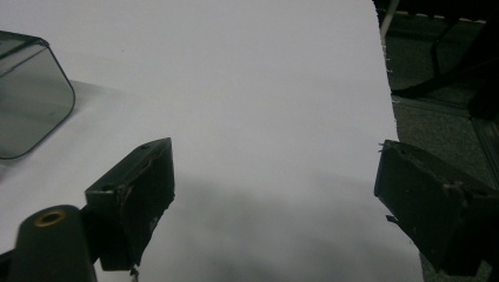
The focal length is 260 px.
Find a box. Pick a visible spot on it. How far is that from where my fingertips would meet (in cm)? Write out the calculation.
Where the fingertips would meet: pixel (269, 155), depth ≈ 11.2 cm
Box: pixel (28, 93), depth ≈ 14.3 cm
Forward = object depth − fingertip depth = 14.3 − 11.2 = 3.1 cm
Right of the fingertips ≈ -13.3 cm
Down from the fingertips ≈ -3.3 cm
Distance = √(forward² + right² + down²) = √(3.1² + (-13.3)² + (-3.3)²) = 14.0 cm
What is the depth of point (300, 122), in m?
0.175
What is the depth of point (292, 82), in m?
0.205
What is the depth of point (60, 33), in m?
0.258
